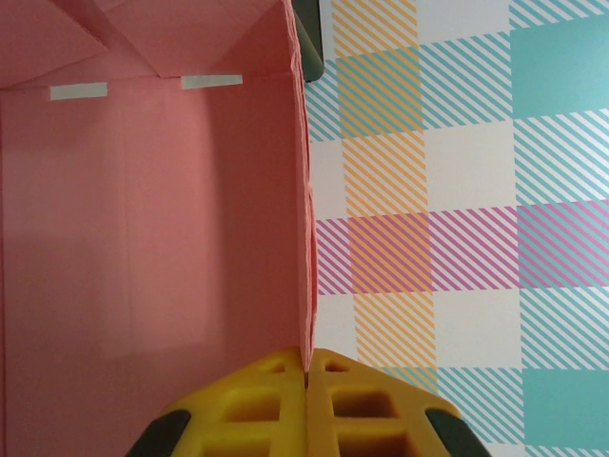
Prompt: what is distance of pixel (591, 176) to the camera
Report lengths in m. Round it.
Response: Around 0.36 metres.

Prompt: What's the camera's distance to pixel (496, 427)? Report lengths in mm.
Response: Around 399 millimetres.

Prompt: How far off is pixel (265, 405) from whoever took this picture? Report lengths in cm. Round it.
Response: Around 7 centimetres.

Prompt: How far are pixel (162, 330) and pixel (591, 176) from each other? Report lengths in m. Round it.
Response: Around 0.41 metres.

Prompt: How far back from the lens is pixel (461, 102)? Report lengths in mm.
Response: Around 377 millimetres.

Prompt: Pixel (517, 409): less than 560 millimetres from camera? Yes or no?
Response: Yes.

